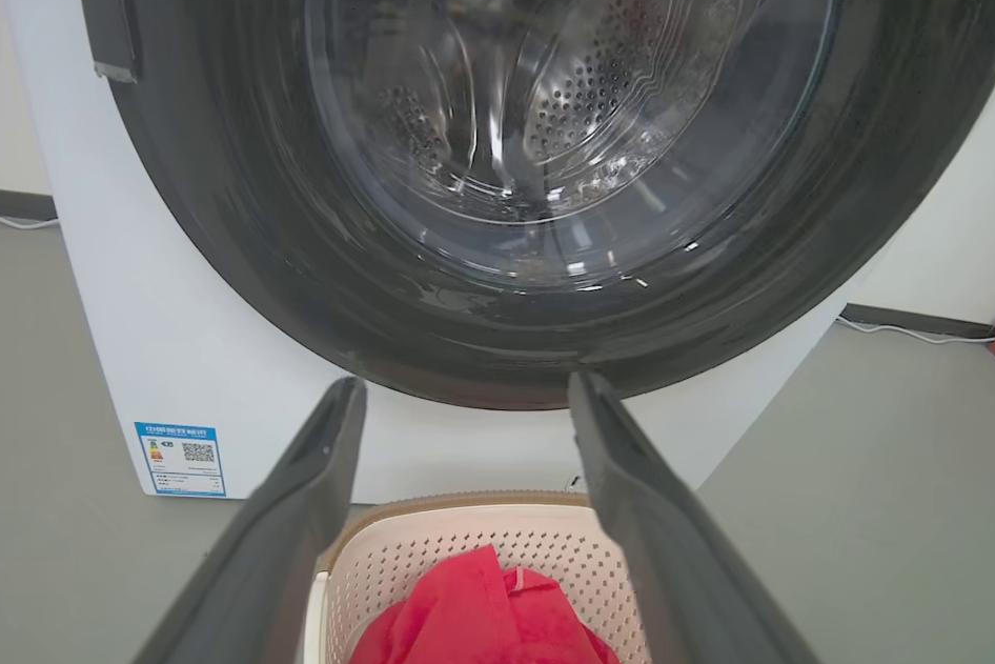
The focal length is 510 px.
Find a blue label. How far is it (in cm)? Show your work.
Pixel: (180, 459)
Edges: (144, 458), (220, 461)
Size in the image = √((220 - 144)² + (461 - 458)²) = 76 px
Actual size ≈ 7.2 cm
Distance = focal length × actual size / size in the image = 510 × 7.2 / 76 = 48.3 cm
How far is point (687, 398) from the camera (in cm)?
48.9
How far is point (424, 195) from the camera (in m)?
0.366
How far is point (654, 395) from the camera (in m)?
0.482
